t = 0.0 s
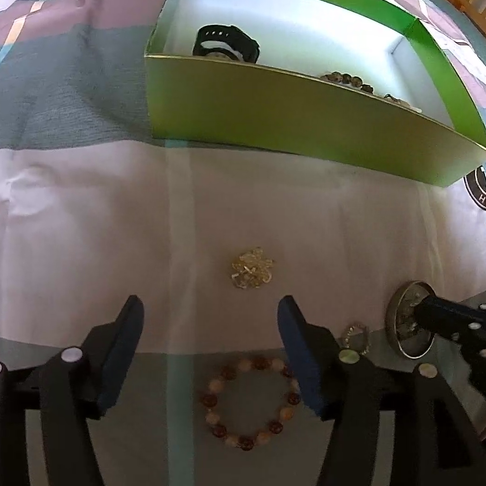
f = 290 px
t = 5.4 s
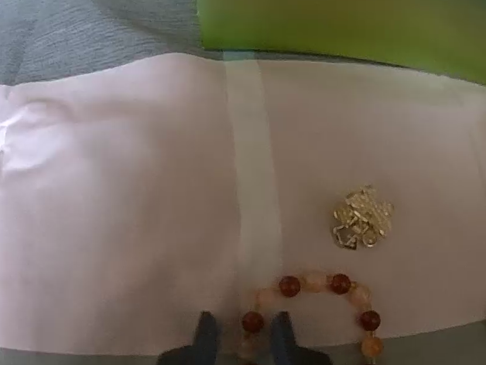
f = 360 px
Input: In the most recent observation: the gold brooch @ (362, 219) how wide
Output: 0.8 inches
